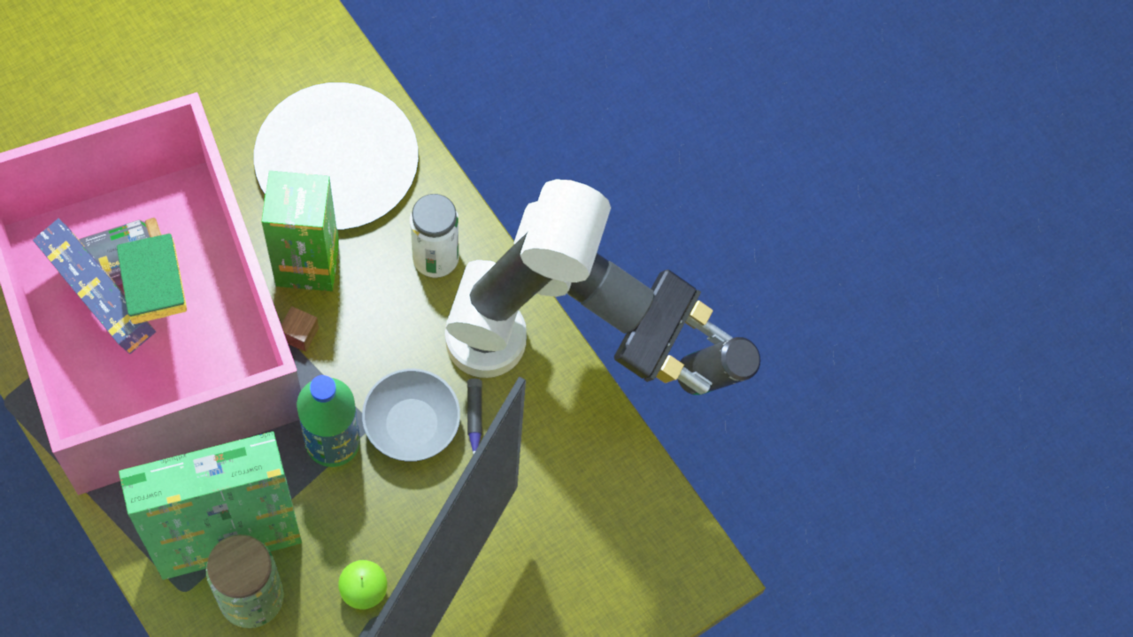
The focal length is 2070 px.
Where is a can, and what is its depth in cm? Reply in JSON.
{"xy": [723, 364], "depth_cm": 247.3}
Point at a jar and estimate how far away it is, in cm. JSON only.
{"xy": [435, 235], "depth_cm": 260.1}
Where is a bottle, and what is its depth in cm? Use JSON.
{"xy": [328, 421], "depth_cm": 248.2}
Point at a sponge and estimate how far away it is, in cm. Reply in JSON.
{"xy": [151, 278], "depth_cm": 254.2}
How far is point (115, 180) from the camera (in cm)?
272.0
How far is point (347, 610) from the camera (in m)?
2.55
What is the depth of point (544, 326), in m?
2.71
